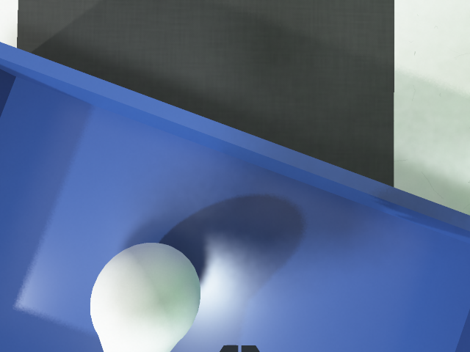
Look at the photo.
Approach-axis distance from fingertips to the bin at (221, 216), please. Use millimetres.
74 millimetres
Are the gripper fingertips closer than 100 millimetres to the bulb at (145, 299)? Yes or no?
Yes
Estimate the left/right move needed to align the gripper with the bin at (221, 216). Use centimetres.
1.1 centimetres left
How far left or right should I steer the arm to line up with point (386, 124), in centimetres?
9.0 centimetres right
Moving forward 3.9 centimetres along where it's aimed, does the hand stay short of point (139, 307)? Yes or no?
No
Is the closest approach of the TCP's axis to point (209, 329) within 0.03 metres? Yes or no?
No
